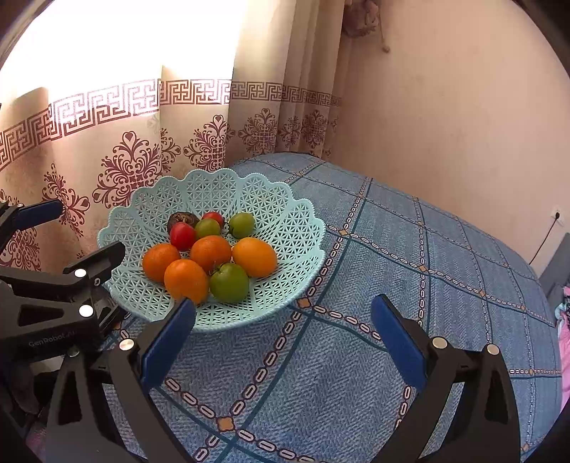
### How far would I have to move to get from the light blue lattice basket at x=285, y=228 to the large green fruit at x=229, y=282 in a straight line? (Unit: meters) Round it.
0.10

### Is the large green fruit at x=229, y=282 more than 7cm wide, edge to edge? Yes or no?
No.

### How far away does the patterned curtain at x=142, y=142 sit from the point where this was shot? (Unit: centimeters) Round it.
23

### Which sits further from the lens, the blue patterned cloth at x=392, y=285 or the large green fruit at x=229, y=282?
blue patterned cloth

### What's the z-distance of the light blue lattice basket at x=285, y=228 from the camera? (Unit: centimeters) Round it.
24

